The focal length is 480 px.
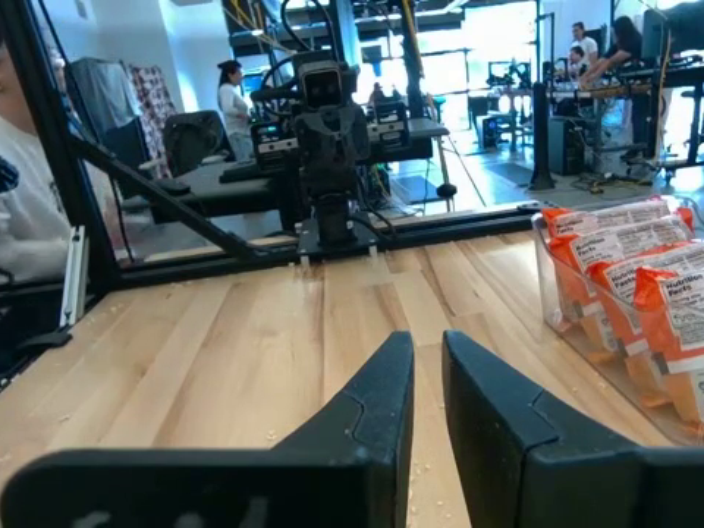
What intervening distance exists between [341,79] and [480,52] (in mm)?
4325

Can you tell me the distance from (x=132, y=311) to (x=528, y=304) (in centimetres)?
51.1

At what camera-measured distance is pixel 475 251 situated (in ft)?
2.284

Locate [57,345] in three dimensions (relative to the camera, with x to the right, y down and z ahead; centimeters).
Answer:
(-34.5, 9.6, 58.2)

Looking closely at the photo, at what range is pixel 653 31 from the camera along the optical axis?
373.2 cm

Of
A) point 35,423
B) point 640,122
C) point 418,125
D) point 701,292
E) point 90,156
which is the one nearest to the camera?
point 701,292

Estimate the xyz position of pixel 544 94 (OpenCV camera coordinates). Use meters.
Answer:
(1.710, -1.500, 4.077)

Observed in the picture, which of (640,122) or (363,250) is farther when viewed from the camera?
(640,122)

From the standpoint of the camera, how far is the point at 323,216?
2.453ft

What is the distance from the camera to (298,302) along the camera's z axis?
0.607 m

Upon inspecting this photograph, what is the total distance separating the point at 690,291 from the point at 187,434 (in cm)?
38.4

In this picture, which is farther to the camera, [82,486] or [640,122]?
[640,122]

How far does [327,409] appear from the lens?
2.70 inches

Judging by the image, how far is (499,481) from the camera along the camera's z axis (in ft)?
0.225

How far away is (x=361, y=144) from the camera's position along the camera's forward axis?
564mm

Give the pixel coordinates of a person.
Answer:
(41,173)

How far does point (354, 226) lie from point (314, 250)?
9.6cm

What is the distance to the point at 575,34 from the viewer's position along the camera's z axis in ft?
12.847
